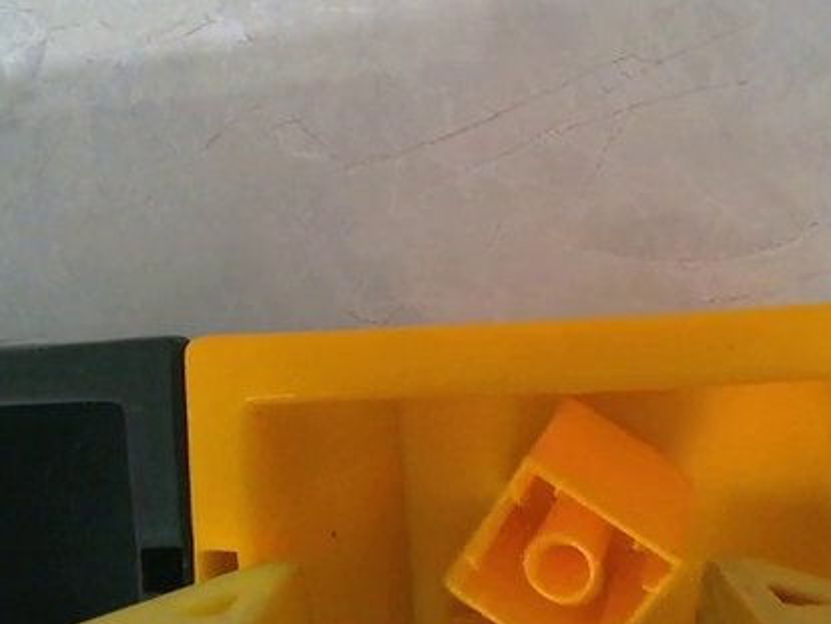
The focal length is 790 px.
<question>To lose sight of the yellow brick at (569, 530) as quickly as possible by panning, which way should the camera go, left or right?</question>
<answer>left</answer>
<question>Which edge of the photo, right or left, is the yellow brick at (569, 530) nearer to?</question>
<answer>right</answer>
